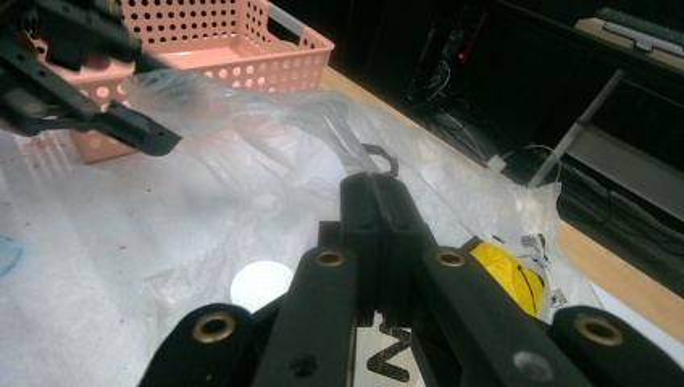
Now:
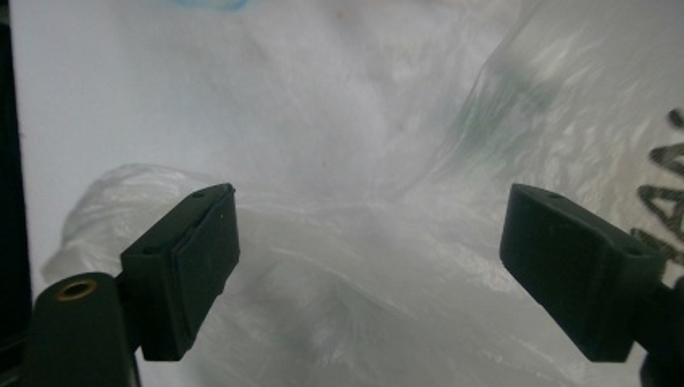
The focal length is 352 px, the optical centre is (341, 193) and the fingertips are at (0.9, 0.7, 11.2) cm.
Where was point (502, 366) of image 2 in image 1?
out of view
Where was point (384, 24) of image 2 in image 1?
[172, 243]
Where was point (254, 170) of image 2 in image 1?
out of view
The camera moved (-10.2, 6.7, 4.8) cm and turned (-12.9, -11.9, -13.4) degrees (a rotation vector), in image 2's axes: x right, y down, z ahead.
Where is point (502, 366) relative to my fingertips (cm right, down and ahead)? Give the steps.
In image 1: out of view, so can't triangulate
Depth: about 14.0 cm
Right of the camera: about 6.5 cm
Down from the camera: about 7.0 cm
Offset = (right, down, depth) - fingertips = (6.5, 7.0, 14.0) - (0.9, 0.7, 11.2) = (5.6, 6.3, 2.8) cm
If I closed now, would that point be between the fingertips? no
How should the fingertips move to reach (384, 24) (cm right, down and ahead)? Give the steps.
In image 1: (172, 243)
Lens distortion: small
Corrected for the turn = (172, 243) rotated by (12.9, 11.9, 13.4) degrees = (257, 133)
Shift in x = 257 - 384 = -127 px
Pixels from centre = 257 - 341 = -84 px
Depth = (focal length * move right - pixels from centre * move ahead) / shift = (352 * (-10.2) - (-84) * 4.8) / (-127) = (-3590.4 - (-403.2)) / (-127) = -3187.2 / (-127) = 25.1 cm
Right of the camera = (x - centre x) * depth / focal length = (384 - 341) * 25.1 / 352 = 3.1 cm
Down from the camera = (y - centre y) * depth / focal length = (24 - 193) * 25.1 / 352 = -12.1 cm
Offset = (right, down, depth) - fingertips = (3.1, -12.1, 25.1) - (0.9, 0.7, 11.2) = (2.2, -12.8, 13.9) cm
If I closed now, would that point be between the fingertips? no
